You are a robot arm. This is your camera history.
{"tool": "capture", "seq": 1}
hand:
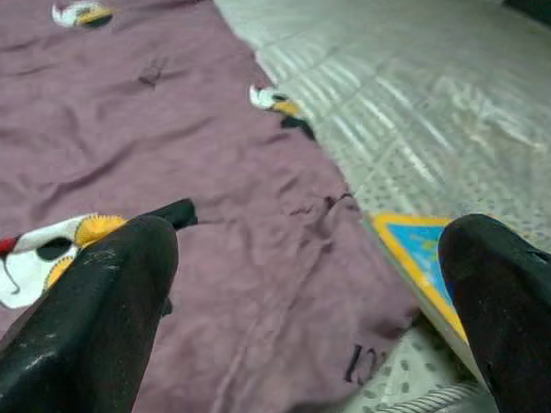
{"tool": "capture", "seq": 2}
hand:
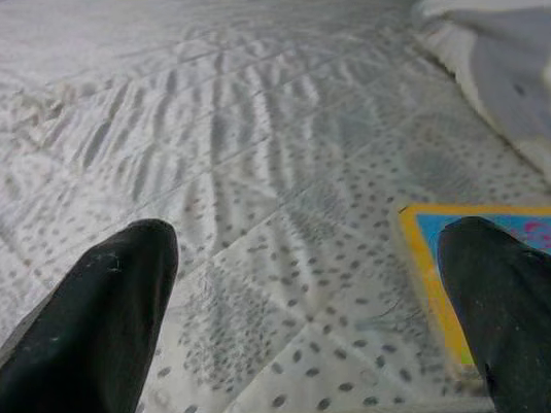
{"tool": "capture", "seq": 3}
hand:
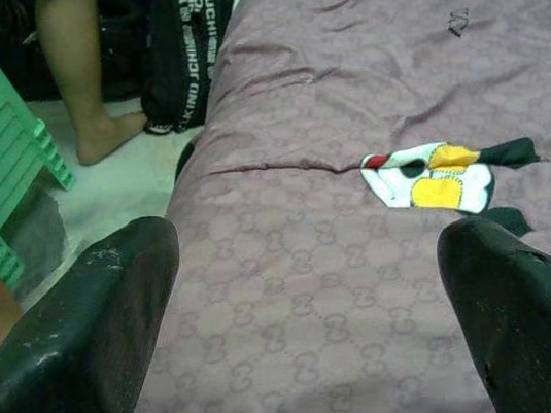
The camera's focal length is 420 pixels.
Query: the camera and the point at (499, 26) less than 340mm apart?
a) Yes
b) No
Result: b)
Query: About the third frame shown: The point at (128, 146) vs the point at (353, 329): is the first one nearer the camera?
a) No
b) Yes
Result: a)
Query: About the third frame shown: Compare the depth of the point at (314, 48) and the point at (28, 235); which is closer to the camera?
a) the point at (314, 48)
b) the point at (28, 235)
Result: a)
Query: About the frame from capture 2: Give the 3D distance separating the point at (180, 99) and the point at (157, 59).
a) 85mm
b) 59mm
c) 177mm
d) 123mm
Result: c)
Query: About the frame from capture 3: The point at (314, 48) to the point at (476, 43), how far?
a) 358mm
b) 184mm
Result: b)
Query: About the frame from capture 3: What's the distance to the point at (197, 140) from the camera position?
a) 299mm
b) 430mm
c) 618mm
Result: b)
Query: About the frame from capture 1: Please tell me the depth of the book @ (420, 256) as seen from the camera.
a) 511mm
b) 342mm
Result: b)
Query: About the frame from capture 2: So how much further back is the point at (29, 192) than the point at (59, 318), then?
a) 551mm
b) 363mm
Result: b)
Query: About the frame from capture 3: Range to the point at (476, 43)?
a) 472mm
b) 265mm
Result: a)
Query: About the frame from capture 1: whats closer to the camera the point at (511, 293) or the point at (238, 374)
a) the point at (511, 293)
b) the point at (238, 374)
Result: a)
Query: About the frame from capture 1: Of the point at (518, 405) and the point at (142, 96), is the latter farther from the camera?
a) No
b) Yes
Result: b)
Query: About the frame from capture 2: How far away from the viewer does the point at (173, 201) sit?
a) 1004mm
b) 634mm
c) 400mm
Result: c)
